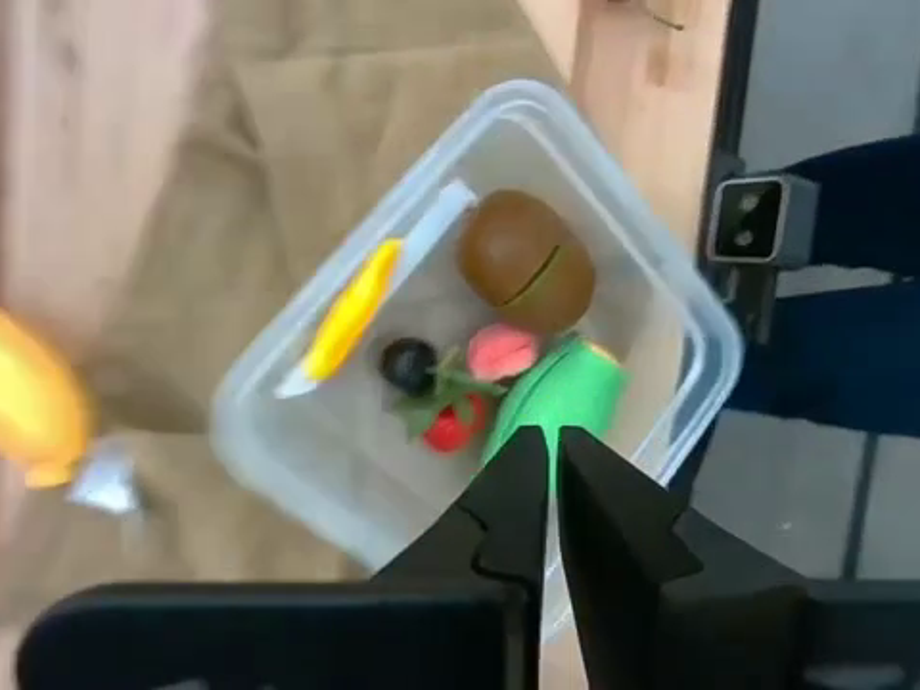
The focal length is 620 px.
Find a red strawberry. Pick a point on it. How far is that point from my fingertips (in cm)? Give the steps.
Where the fingertips would meet: at (561, 459), depth: about 11.0 cm
Red strawberry: at (459, 422), depth: about 26.6 cm
Ahead = object depth - fingertip depth = 26.6 - 11.0 = 15.6 cm
Right of the fingertips: about -2.9 cm
Down from the fingertips: about 1.2 cm
Total distance = sqrt(ahead^2 + right^2 + down^2) = sqrt(15.6^2 + (-2.9)^2 + 1.2^2) = 15.9 cm
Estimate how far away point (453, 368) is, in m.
0.28
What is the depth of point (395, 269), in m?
0.27
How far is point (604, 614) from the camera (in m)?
0.07
